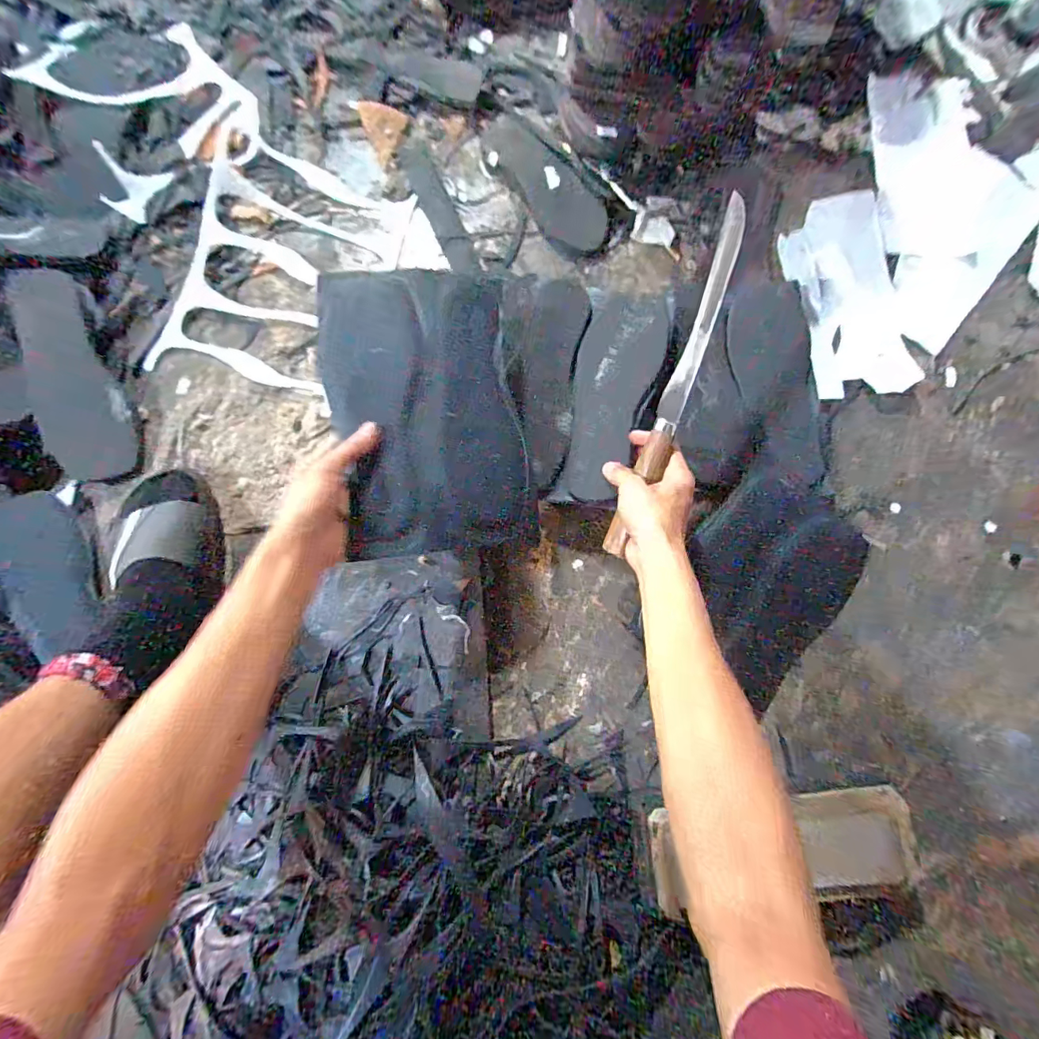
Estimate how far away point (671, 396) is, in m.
0.421
